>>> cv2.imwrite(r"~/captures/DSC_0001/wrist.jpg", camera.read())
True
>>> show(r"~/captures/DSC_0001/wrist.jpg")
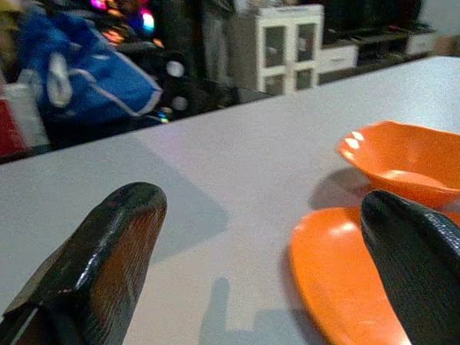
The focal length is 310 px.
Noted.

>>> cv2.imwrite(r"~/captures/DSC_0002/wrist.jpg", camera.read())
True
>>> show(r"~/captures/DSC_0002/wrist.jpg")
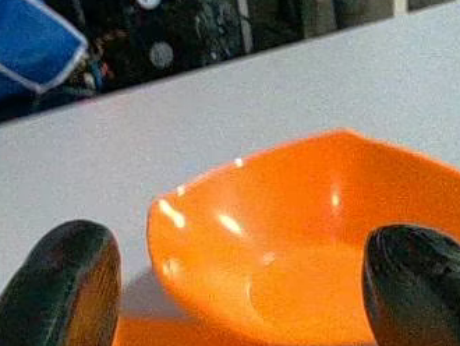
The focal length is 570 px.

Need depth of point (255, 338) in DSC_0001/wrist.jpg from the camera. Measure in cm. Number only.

22.2

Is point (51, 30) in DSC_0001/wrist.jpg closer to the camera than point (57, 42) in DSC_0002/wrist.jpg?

Yes.

